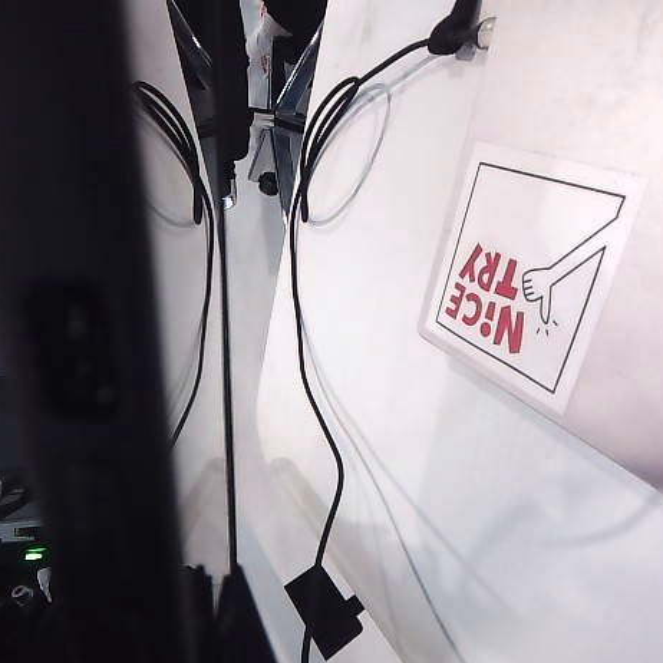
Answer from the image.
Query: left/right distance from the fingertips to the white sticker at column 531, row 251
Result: Around 11.6 cm to the right.
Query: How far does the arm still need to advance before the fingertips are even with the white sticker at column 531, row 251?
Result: Roughly 18.4 cm.
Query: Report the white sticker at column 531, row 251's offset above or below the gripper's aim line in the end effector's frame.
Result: Go 2.5 cm down.
